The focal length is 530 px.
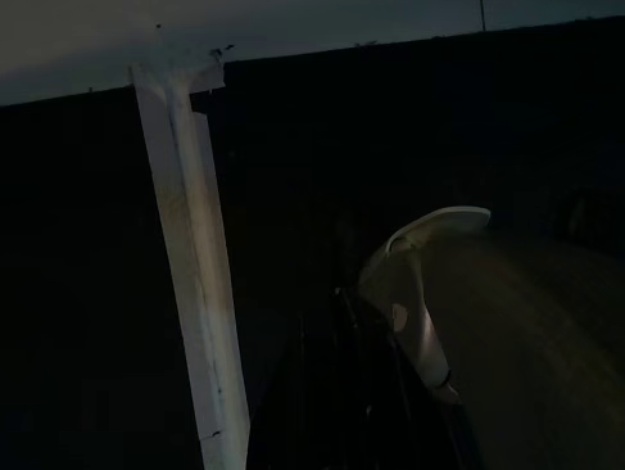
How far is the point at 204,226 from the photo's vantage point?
57.4cm

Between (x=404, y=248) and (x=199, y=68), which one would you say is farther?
(x=199, y=68)

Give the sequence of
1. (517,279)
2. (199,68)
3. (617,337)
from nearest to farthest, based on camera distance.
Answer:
(617,337) < (517,279) < (199,68)

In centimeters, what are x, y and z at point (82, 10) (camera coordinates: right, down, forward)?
(-24.8, -24.2, 54.8)

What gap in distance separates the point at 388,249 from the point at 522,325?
0.170 metres

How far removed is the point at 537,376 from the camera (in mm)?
129

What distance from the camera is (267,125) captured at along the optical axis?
22.40 inches

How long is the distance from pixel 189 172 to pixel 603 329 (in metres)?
0.499

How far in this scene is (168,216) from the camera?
57.0 centimetres

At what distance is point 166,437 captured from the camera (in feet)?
1.922

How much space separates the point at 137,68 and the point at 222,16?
0.108m

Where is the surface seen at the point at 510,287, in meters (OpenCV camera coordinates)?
(0.059, 0.016, 0.158)

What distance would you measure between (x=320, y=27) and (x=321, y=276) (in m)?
0.274

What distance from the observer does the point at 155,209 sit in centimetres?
56.9

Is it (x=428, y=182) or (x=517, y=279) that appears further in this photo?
(x=428, y=182)

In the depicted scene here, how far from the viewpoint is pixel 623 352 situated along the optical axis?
0.373 feet

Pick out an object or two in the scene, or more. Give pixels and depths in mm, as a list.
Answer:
- pale table leg (193, 324): 580 mm

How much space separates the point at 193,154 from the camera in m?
0.567
